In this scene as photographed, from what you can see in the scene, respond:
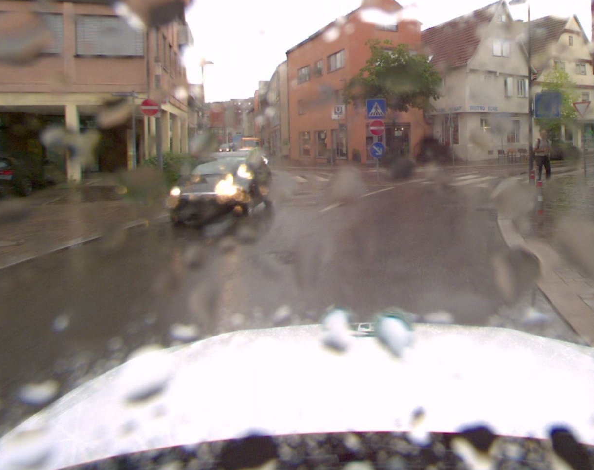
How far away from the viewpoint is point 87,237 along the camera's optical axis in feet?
31.2

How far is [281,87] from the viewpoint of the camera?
49.1 meters

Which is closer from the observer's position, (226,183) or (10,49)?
(226,183)

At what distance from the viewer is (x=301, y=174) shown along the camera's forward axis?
966 inches

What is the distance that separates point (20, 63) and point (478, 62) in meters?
26.2

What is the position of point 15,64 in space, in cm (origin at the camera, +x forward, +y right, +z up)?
(1788, -1001, 618)

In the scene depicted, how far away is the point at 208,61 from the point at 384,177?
13176mm

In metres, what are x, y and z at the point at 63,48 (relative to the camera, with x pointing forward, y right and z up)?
(17.84, -8.43, 6.86)

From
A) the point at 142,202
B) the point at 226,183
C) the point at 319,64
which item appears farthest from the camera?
the point at 319,64

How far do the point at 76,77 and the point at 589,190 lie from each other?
18.1m

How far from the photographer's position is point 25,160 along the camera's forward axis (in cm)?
1835

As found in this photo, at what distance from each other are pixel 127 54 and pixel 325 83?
20.5 m

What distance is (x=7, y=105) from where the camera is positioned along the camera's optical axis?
1817 centimetres

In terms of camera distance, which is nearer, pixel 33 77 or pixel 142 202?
pixel 142 202

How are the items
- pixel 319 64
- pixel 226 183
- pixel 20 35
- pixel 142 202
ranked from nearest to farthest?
pixel 226 183, pixel 142 202, pixel 20 35, pixel 319 64

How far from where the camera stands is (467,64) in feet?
97.3

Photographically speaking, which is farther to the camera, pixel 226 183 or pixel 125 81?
pixel 125 81

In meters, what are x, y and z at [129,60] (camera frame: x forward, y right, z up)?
(17.93, -6.17, 6.51)

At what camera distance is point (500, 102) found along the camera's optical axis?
105 feet

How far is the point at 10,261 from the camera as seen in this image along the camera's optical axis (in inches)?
308

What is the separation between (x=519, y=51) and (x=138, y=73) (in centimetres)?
2752

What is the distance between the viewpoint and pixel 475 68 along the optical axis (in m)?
30.0

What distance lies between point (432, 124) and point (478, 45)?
7.18 metres
